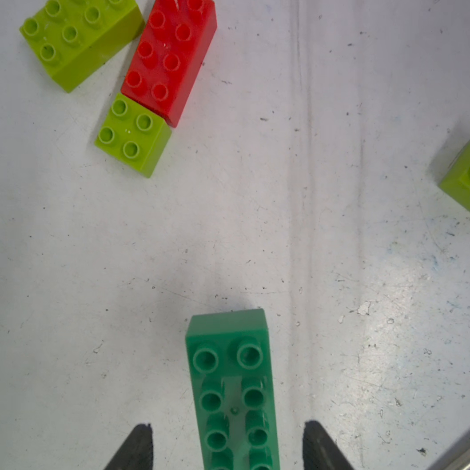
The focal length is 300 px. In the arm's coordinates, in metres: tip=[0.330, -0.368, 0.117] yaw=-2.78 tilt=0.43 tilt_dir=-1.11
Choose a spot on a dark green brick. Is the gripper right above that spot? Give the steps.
Dark green brick: pixel (235, 399)
Going straight down, the gripper lands at: (224, 400)
Gap right in the image ≈ 0.004 m
Gap up in the image ≈ 0.000 m
Image right, in the arm's axes = (cos(yaw), sin(yaw)) = (cos(-2.78), sin(-2.78)) = (-0.935, -0.354)
Image up, in the arm's axes = (-sin(yaw), cos(yaw)) = (0.354, -0.935)
Move = gap right * image right + gap up * image up = 0.004 * (-0.935, -0.354) + 0.000 * (0.354, -0.935) = (-0.004, -0.001) m
Goal = tip + move = (0.330, -0.368) + (-0.004, -0.001) = (0.326, -0.369) m
Length of the move = sqrt((-0.004)^2 + (-0.001)^2) = 0.004 m
Lined up (within 0.02 m)? 0.004 < 0.02, so yes
